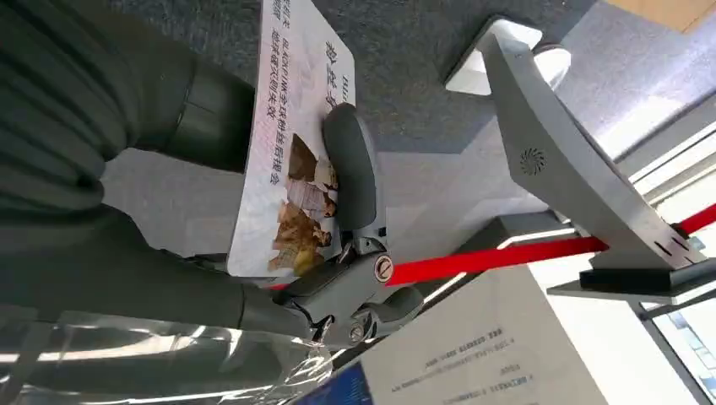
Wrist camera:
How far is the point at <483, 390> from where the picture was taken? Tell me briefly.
The point at <483, 390> sits about 3.26 meters away.
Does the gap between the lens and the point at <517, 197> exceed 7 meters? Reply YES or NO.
NO.
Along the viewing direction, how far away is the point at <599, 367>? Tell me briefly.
It's about 2.56 meters away.
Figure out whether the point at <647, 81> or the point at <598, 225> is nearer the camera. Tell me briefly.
The point at <598, 225> is closest.
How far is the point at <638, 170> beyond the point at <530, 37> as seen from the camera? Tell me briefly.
Looks like 1.42 meters.
